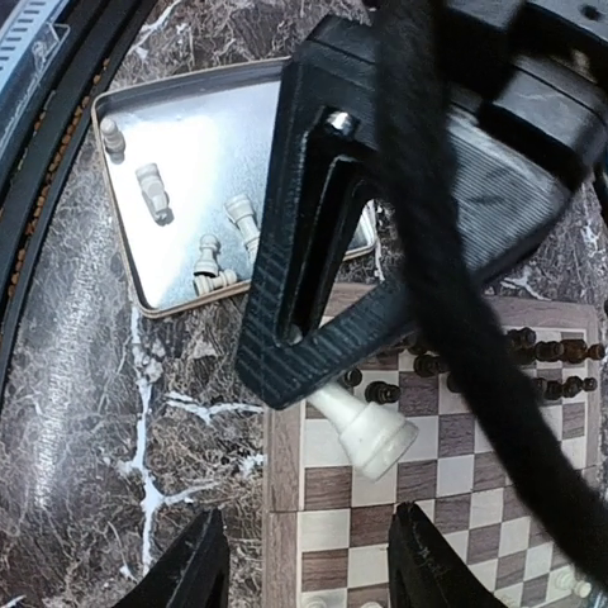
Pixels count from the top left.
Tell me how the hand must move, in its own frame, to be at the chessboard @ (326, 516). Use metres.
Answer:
right: 0.011 meters; down: 0.137 meters; forward: 0.105 meters
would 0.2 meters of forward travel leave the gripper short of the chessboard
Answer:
nope
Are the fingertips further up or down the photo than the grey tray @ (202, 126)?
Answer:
down
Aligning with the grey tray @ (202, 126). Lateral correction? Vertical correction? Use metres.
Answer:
left: 0.077 meters; up: 0.079 meters
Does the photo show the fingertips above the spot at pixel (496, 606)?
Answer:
yep
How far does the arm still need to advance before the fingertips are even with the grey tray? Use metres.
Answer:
approximately 0.255 meters
